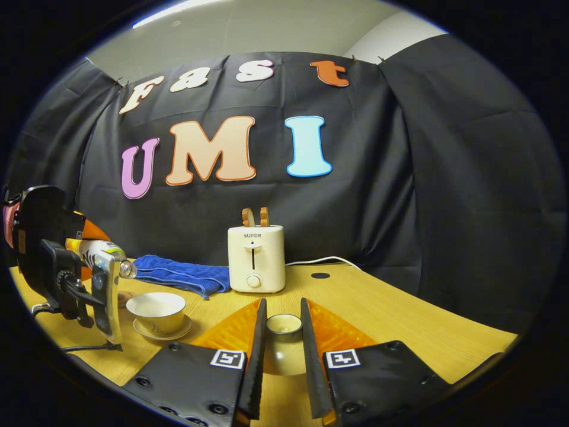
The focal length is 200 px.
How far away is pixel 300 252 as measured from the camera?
734 mm

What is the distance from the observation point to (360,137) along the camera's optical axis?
2.390 feet

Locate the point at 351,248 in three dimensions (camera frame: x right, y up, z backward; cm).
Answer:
(26.6, -15.9, -71.5)

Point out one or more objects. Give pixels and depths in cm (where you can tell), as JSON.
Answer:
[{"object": "cream toaster", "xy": [255, 258], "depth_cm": 41.8}, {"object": "bottle", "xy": [101, 252]}, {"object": "folded blue towel", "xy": [178, 276], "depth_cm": 43.0}, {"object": "wooden table", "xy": [392, 314], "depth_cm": 25.8}, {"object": "teacup lid", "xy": [284, 338], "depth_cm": 9.5}]

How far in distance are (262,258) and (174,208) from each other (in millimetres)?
582

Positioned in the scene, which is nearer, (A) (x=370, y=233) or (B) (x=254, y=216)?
(A) (x=370, y=233)

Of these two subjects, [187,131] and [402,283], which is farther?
[187,131]

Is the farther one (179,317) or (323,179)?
(323,179)

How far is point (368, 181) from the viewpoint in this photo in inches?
28.12

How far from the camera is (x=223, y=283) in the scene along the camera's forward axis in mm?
442

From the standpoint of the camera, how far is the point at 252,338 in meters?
0.077

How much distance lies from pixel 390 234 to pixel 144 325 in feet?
2.692

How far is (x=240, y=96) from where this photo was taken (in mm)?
776

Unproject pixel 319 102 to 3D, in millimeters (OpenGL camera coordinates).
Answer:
(174, 623, -788)

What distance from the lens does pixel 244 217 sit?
0.531m

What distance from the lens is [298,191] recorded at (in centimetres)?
76.9

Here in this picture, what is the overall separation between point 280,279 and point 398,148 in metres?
0.759

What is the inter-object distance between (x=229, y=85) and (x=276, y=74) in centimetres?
26.6
